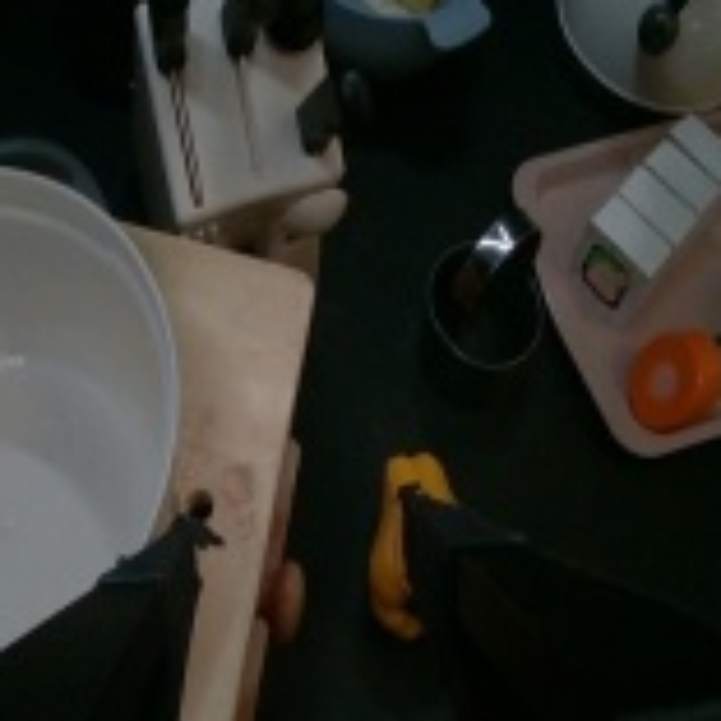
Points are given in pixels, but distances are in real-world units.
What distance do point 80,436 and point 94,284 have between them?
45 millimetres

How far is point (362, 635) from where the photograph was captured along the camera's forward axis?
1.163 feet

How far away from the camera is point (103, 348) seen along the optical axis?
0.896 feet

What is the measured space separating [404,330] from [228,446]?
0.17 m

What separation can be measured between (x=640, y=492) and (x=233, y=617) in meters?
0.25

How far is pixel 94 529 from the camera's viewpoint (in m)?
0.26

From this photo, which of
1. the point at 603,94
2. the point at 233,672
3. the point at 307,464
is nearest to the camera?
the point at 233,672

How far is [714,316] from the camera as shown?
0.46 metres

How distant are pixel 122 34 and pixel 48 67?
0.05 m

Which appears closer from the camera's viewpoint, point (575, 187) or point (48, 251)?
point (48, 251)

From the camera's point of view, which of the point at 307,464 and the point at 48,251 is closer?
the point at 48,251

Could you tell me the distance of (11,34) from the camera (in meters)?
0.48

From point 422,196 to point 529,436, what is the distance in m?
0.14

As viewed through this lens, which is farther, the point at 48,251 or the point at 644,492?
the point at 644,492

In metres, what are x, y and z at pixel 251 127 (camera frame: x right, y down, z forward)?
(-0.048, -0.077, 0.320)

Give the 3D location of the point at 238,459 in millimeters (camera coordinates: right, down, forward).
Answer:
(-48, 29, 279)

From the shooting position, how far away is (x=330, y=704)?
13.36 inches

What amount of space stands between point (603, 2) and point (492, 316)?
0.20 metres

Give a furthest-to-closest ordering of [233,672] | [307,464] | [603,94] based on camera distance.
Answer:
[603,94]
[307,464]
[233,672]

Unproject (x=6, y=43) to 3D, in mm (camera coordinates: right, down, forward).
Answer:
(-239, -161, 478)

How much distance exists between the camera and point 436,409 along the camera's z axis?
0.41 m

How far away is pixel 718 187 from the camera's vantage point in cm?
43.5

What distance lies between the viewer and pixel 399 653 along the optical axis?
1.158ft
